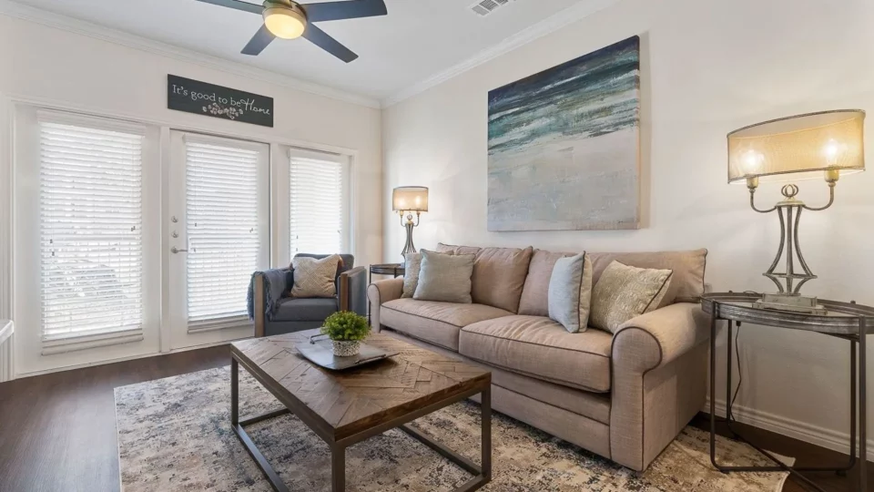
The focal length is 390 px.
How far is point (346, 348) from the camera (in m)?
1.77
